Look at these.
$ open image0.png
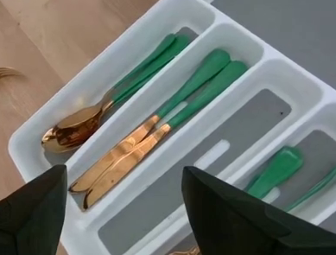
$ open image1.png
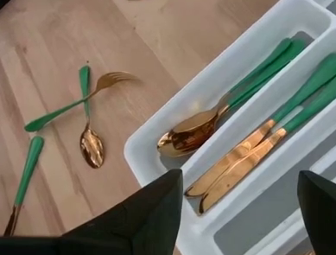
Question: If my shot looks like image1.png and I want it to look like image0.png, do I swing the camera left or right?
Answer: Right

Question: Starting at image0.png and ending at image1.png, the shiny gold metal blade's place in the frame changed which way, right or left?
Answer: Right

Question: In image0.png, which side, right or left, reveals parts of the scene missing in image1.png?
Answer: Right

